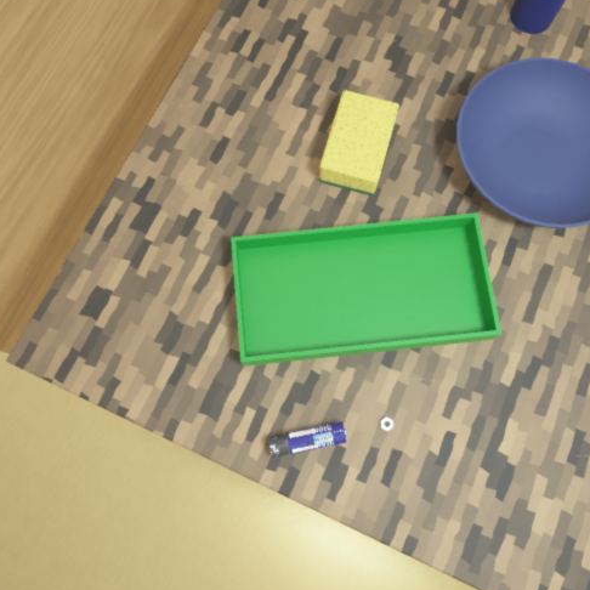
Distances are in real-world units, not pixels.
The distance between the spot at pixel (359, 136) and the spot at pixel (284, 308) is 17.8 centimetres.
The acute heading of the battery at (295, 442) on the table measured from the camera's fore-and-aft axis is 82 deg.
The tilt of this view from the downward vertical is 15 deg.
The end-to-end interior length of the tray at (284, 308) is 22.0 centimetres.
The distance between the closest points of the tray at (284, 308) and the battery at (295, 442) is 5.8 centimetres.
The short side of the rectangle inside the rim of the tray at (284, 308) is 10.7 centimetres.
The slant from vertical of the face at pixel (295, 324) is 90 deg.
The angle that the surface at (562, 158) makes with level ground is 0 deg.
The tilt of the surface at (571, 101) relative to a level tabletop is 41 deg.
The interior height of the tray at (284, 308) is 2.4 centimetres.
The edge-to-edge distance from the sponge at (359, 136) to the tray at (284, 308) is 3.9 centimetres.
